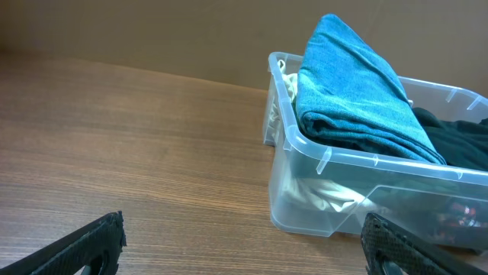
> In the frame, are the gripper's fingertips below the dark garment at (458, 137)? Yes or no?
Yes
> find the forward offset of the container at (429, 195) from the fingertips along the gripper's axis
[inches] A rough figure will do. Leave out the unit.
5
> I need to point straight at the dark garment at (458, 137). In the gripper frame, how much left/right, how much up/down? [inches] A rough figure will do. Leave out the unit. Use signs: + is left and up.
[-12, -3]
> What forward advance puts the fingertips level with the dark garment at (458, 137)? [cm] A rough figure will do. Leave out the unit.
24
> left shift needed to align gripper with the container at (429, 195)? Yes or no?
No
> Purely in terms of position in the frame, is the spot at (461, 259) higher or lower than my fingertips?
Lower
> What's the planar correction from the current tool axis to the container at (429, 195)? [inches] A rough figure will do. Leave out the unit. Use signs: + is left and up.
[-7, -3]
